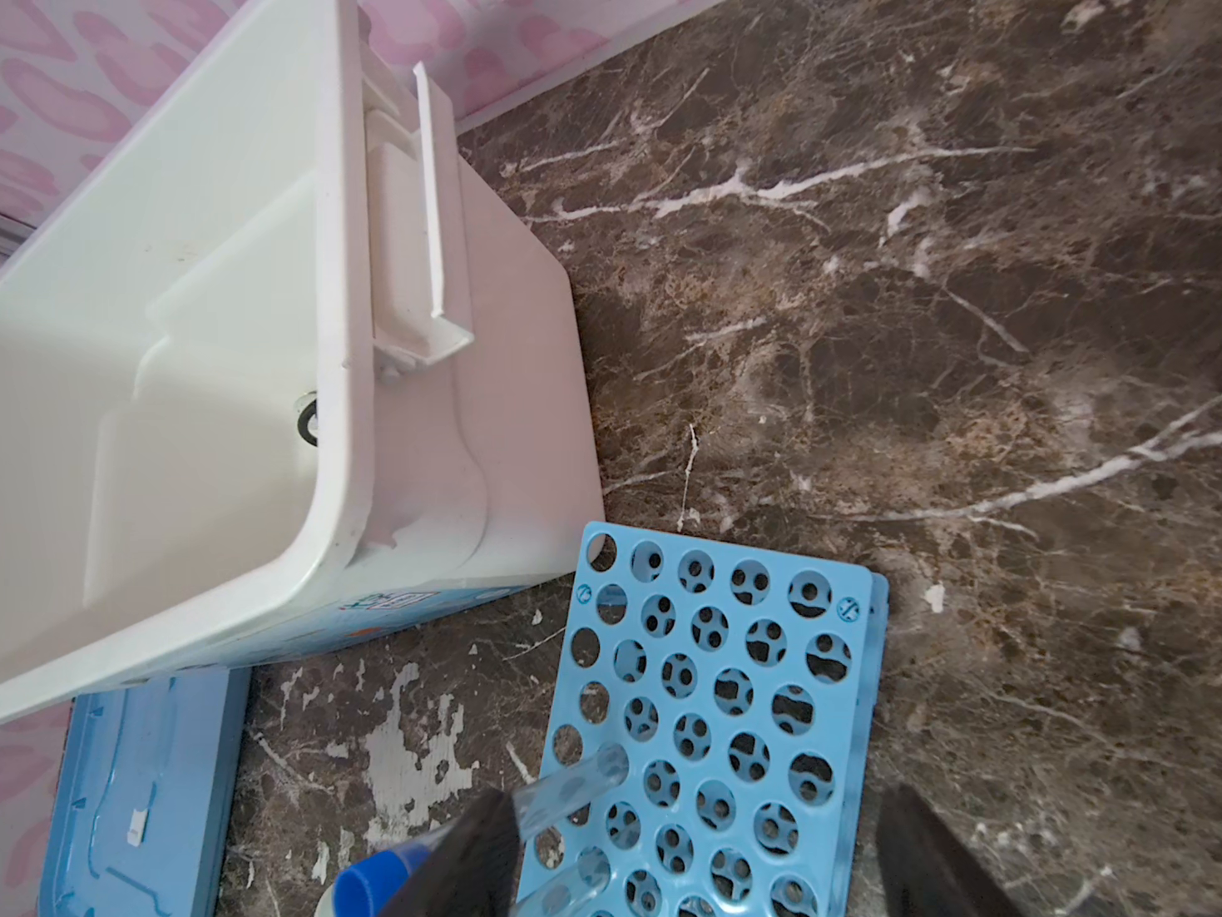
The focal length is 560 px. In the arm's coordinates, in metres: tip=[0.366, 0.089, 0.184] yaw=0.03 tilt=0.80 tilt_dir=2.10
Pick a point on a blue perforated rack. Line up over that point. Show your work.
Blue perforated rack: at (722, 642)
Spot straight below the gripper: (831, 720)
Gap right in the image ≈ -0.045 m
Gap up in the image ≈ 0.024 m
Image right, in the arm's axes = (cos(yaw), sin(yaw)) = (cos(0.03), sin(0.03)) = (1.000, 0.030)
Image up, in the arm's axes = (-sin(yaw), cos(yaw)) = (-0.030, 1.000)
Move = gap right * image right + gap up * image up = -0.045 * (1.000, 0.030) + 0.024 * (-0.030, 1.000) = (-0.046, 0.023) m
Target = tip + move = (0.366, 0.089) + (-0.046, 0.023) = (0.320, 0.112) m
Distance to move = sqrt((-0.046)^2 + 0.023^2) = 0.051 m
Lined up to begin with (within 0.02 m)? 0.051 >= 0.02, so no
